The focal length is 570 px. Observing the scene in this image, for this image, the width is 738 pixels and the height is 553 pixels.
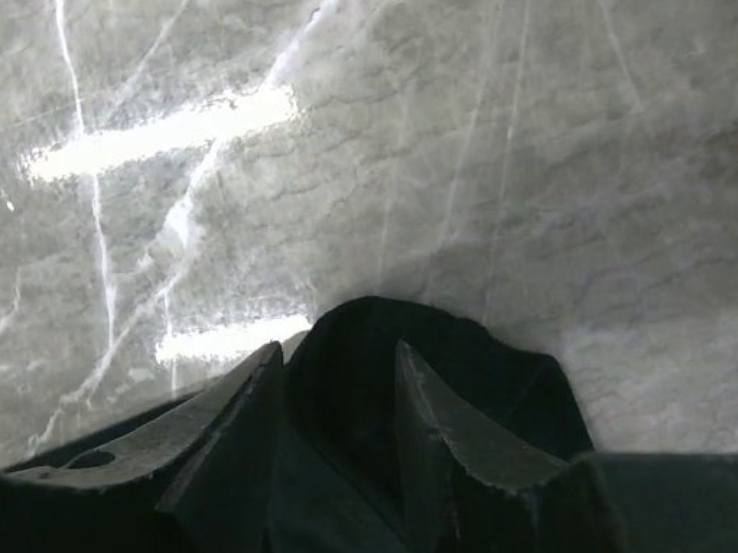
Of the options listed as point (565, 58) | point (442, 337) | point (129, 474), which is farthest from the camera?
point (442, 337)

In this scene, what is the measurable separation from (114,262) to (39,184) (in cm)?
3.2

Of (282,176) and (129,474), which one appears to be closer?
(129,474)

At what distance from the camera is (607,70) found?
5.67 inches

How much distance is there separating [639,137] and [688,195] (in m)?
0.021

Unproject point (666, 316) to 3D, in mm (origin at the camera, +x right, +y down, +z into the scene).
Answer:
(85, 12, 163)

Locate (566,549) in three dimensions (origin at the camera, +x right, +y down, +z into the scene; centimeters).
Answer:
(1.3, 1.8, 3.7)

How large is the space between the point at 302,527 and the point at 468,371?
0.263 feet

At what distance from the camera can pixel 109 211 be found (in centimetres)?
17.0

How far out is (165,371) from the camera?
187 millimetres

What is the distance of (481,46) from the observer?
0.145m

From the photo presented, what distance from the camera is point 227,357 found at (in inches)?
7.17

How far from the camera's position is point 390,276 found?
168 mm

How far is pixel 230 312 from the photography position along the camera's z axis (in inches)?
6.96

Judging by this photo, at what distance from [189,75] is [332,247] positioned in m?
0.062

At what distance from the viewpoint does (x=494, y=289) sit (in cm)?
16.6

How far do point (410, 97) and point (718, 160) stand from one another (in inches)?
3.20

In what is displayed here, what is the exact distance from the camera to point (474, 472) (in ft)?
0.223

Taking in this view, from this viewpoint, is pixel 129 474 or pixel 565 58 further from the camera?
pixel 565 58

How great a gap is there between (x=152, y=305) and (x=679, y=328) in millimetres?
159

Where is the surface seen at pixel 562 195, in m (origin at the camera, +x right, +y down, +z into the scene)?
(0.052, -0.022, 0.155)

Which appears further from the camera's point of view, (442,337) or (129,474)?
(442,337)

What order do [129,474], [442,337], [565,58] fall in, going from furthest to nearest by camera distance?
[442,337] > [565,58] > [129,474]
